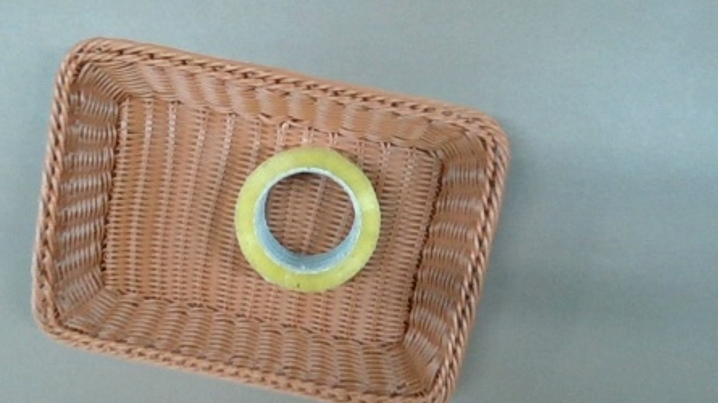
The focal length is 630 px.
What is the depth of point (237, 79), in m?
0.465
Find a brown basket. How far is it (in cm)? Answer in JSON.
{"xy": [160, 129], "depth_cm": 52.9}
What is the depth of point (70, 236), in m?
0.514
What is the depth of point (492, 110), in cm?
51.8
